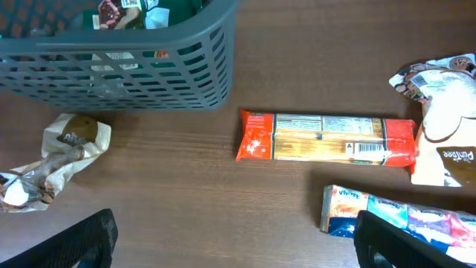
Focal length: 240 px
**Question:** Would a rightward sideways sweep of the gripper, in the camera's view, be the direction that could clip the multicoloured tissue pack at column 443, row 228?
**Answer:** yes

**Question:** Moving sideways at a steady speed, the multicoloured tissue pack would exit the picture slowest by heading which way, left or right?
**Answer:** left

